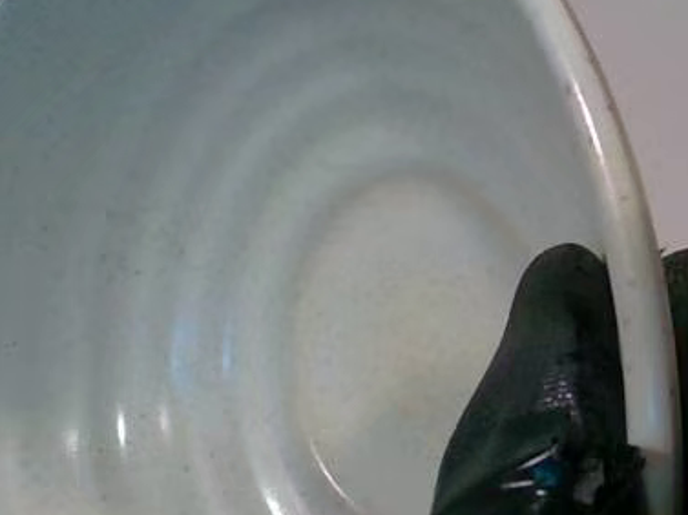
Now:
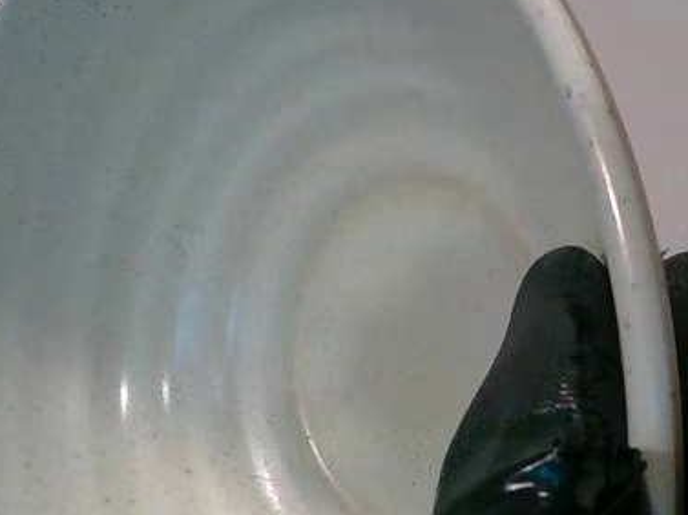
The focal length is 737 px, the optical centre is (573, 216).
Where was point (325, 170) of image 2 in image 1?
moved
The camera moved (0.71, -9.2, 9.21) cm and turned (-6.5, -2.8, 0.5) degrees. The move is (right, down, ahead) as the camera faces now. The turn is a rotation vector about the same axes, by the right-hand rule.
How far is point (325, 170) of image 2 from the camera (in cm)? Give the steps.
In image 1: it moved, so can't triangulate
Depth ≈ 13.9 cm
